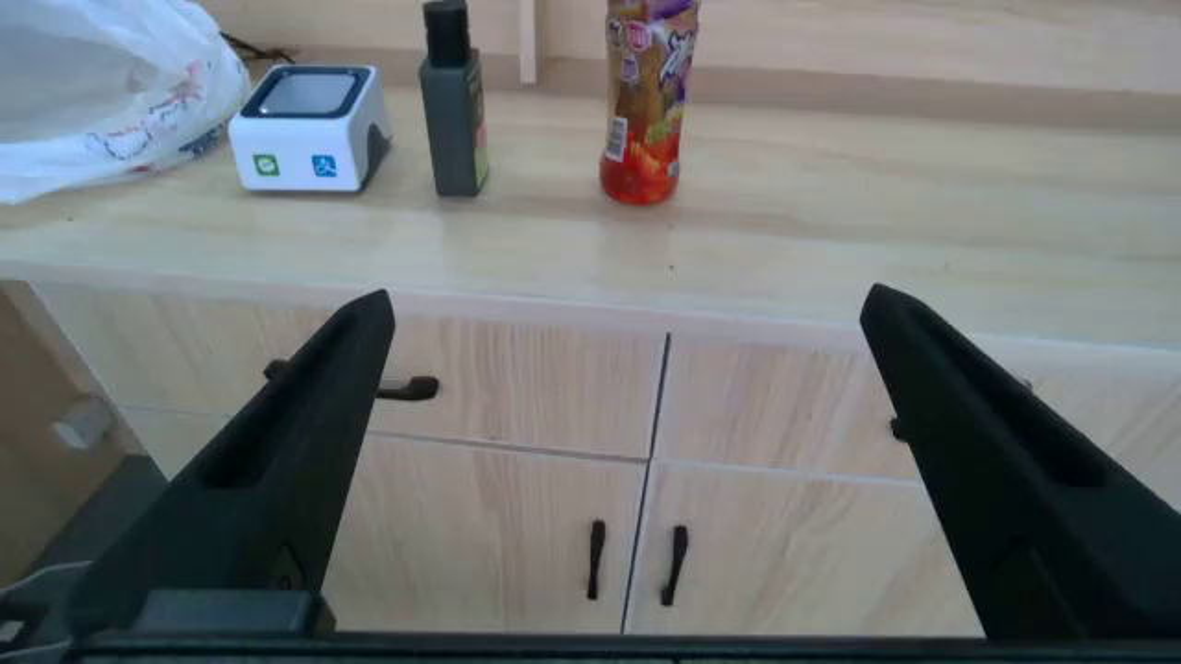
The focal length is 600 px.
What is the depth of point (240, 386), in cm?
47.6
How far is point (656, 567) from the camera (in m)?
0.614
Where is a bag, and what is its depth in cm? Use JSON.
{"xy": [124, 82], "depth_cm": 65.8}
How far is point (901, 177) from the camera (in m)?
0.538
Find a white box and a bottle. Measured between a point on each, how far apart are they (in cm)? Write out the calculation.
White box: pixel (309, 128), depth ≈ 45.7 cm
Bottle: pixel (449, 72), depth ≈ 42.5 cm
Gap across the image ≈ 11.8 cm
Depth gap = 45.7 - 42.5 = 3.2 cm
Distance = √(gap across the image² + depth gap²) = √(11.8² + 3.2²) = 12.2 cm
